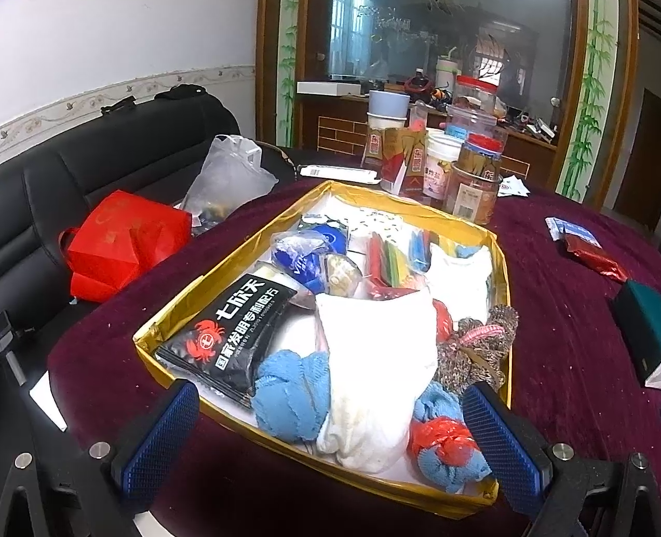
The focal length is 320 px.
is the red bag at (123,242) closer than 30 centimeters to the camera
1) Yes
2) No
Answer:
2
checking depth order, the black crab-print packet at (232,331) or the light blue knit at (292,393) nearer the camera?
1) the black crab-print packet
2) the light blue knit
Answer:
2
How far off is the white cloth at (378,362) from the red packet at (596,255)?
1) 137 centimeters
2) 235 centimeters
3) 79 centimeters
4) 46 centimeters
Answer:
4
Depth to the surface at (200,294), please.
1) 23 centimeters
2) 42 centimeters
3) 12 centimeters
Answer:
1
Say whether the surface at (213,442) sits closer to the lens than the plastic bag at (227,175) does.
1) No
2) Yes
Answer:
2
